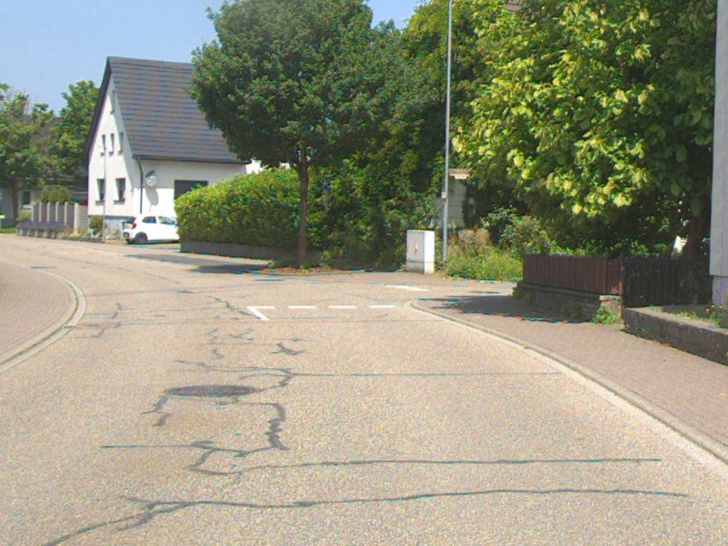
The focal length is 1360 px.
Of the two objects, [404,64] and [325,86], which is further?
[404,64]

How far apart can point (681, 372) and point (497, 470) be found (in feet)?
18.5

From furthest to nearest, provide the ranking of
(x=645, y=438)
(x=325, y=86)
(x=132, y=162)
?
(x=132, y=162), (x=325, y=86), (x=645, y=438)

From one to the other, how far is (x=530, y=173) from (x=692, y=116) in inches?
113

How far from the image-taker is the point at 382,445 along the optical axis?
9874 millimetres

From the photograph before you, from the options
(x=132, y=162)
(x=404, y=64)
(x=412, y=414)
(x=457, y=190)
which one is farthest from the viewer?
(x=132, y=162)

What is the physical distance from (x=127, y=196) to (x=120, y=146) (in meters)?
3.26

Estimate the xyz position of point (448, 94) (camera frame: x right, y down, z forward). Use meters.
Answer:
(2.37, -4.79, 38.17)

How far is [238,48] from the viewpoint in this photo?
3677 centimetres

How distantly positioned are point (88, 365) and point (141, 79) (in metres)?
64.3

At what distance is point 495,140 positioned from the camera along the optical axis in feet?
70.1

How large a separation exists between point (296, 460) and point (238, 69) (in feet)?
92.3

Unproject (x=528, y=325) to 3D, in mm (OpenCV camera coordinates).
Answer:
(2487, 766, 20433)

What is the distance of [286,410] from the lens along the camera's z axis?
1167 centimetres

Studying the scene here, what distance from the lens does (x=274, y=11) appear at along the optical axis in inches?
1447

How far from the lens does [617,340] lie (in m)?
17.7

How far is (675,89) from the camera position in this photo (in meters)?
20.1

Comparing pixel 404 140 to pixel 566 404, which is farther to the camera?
pixel 404 140

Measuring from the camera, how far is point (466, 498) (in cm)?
785

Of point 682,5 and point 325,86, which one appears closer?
point 682,5

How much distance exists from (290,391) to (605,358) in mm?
4312

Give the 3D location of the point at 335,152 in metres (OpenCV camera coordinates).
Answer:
(-0.83, -3.45, 40.88)

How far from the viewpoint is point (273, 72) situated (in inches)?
1433
